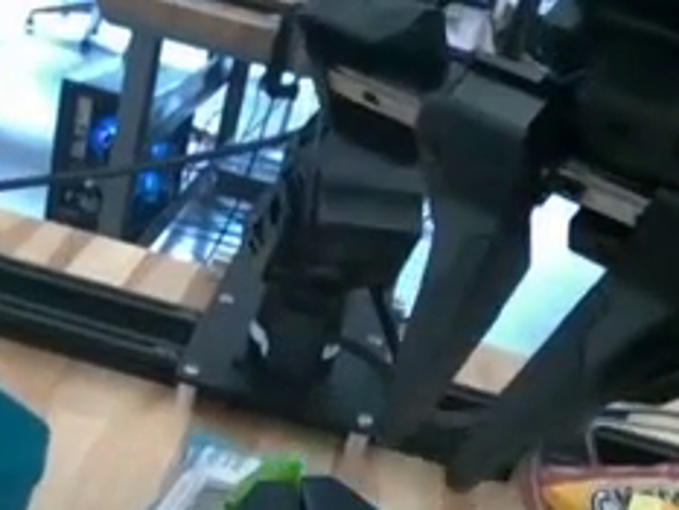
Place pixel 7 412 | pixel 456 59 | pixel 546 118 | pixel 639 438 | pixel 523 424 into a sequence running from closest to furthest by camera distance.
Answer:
1. pixel 523 424
2. pixel 546 118
3. pixel 456 59
4. pixel 7 412
5. pixel 639 438

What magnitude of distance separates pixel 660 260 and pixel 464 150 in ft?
0.16

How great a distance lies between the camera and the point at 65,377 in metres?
0.56

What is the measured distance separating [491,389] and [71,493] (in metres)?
0.32

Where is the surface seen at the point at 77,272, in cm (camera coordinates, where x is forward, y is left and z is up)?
(67.9, 19.3, -1.3)

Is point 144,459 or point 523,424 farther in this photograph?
point 144,459

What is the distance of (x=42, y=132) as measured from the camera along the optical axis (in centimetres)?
351.0

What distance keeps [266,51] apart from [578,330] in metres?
1.66

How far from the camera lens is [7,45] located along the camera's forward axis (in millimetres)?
4437

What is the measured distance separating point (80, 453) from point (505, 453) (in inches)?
13.52

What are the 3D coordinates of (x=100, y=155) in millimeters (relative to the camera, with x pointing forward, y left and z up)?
(2512, 643, 263)

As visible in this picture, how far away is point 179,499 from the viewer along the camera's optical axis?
42.7 cm

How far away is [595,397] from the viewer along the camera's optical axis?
22.0 cm

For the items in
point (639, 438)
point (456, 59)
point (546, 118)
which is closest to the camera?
point (546, 118)

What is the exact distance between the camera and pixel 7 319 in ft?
1.92

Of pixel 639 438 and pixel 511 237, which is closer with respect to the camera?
pixel 511 237

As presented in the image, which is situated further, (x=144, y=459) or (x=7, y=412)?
(x=144, y=459)

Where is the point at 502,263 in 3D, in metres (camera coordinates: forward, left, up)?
(0.236, -0.039, -0.003)

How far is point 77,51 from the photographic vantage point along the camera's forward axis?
4632 mm

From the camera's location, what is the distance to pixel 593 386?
0.710ft

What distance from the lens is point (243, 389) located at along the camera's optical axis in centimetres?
56.3

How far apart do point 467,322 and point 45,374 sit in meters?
0.40

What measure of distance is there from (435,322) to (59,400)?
1.223 ft
